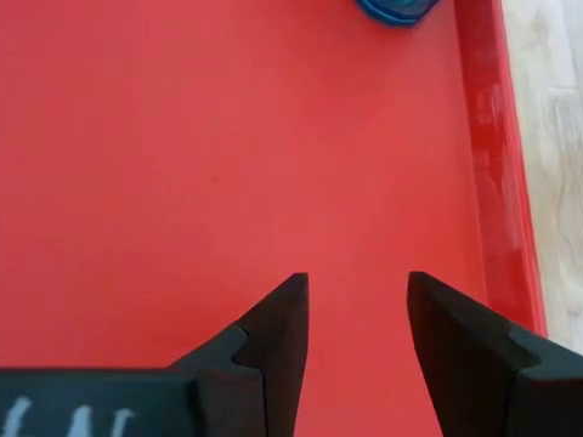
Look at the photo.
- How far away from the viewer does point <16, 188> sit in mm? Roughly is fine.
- 181 mm.
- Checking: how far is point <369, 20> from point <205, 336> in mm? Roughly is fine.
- 209 mm.
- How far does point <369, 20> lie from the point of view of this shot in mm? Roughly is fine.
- 244 mm.
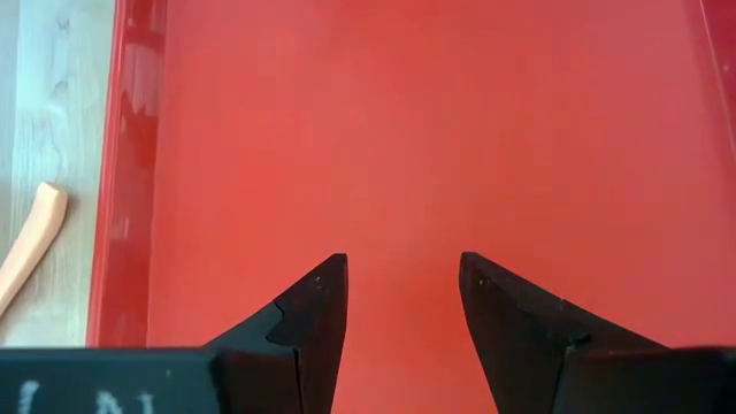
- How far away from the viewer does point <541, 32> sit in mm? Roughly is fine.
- 210 mm.
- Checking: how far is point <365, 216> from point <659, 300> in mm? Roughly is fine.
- 149 mm.
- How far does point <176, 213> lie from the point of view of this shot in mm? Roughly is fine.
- 234 mm.
